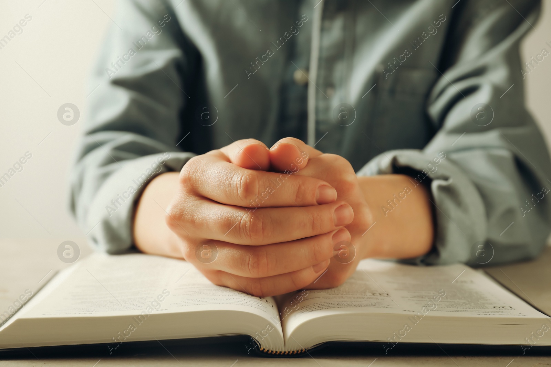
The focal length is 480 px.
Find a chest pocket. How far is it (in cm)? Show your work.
Position in the image: (403, 108)
Edge pixels: (393, 148), (412, 67)
Size in the image = sqrt((412 - 393)^2 + (148 - 67)^2) = 83 px
True size: about 7.5 cm
Depth = focal length * true size / size in the image = 480 * 7.5 / 83 = 43.4 cm
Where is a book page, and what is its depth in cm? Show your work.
Position in the image: (407, 294)
Edge pixels: (281, 301), (541, 314)
Size in the image = sqrt((541 - 281)^2 + (314 - 301)^2) = 260 px
True size: about 14.1 cm
Depth = focal length * true size / size in the image = 480 * 14.1 / 260 = 26.0 cm
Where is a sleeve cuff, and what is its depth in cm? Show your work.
Position in the image: (445, 201)
Edge pixels: (403, 150), (475, 250)
Size in the image = sqrt((475 - 403)^2 + (250 - 150)^2) = 123 px
True size: about 8.4 cm
Depth = focal length * true size / size in the image = 480 * 8.4 / 123 = 32.8 cm
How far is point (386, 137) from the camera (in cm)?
43.2
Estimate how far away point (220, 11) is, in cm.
41.6
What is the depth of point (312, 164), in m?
0.256
